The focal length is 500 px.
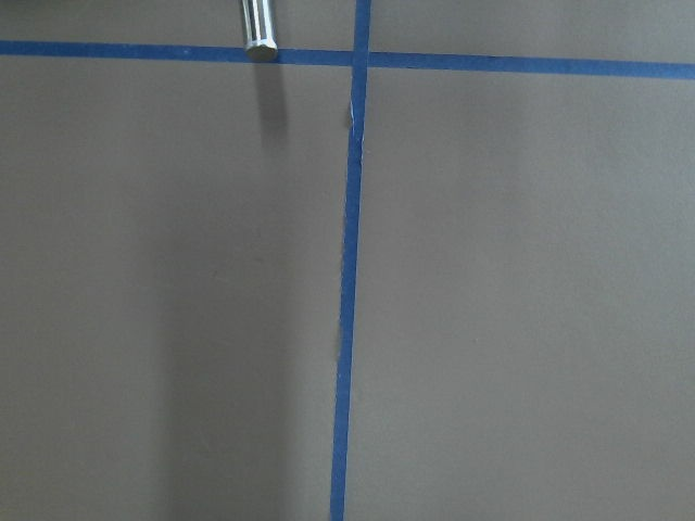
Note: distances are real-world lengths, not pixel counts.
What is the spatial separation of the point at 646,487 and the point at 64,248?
0.43 m

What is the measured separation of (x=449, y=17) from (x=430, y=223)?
0.14 meters

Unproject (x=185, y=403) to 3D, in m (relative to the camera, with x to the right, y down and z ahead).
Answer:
(-0.114, 0.101, 0.350)

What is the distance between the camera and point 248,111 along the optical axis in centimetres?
34.0

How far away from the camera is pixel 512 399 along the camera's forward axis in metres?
0.34

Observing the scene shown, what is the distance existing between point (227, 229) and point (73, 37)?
16.9 cm

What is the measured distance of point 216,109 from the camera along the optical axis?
1.119 feet

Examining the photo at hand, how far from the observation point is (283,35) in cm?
33.8

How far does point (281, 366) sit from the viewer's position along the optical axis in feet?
1.14

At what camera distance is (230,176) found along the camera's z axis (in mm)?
342

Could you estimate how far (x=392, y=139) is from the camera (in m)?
0.34

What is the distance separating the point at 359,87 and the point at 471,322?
0.18 m

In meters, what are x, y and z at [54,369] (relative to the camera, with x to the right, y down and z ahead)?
(-0.206, 0.078, 0.352)

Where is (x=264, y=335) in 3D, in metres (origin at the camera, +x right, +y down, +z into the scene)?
(-0.058, 0.053, 0.346)

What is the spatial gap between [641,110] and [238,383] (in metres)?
0.33

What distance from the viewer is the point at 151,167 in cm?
34.4

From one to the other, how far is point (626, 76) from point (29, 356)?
45.0 cm

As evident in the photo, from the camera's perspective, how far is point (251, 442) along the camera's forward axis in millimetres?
349
